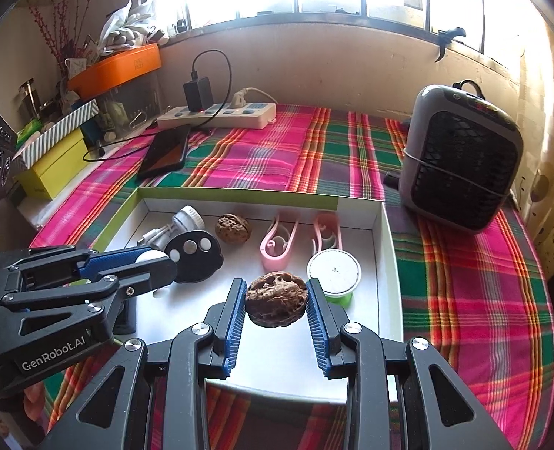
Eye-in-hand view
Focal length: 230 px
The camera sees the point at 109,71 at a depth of 30.9 cm.
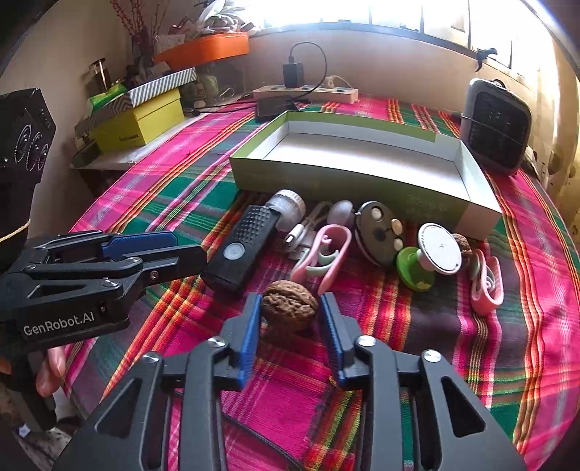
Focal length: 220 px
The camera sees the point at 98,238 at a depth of 11.3 cm.
